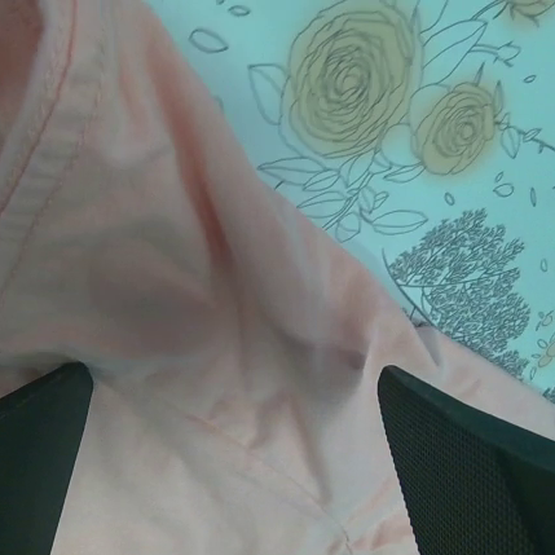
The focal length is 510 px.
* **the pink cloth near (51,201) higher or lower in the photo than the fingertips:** higher
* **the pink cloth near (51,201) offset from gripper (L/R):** 4.1cm to the left
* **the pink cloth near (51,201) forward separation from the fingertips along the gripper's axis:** 1.2cm
